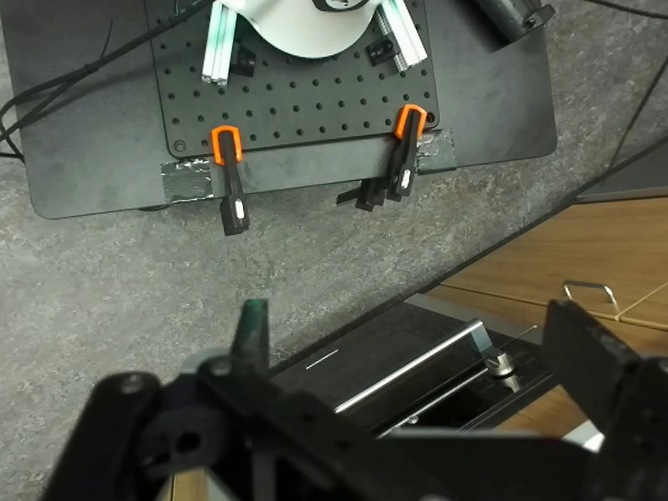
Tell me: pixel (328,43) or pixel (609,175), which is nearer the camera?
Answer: Pixel (328,43)
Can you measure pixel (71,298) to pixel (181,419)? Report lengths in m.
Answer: Around 1.31 meters
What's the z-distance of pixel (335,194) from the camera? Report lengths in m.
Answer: Around 1.39 meters
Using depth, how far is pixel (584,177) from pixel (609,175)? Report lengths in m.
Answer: Around 0.10 meters
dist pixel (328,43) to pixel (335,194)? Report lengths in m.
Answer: Around 0.85 meters
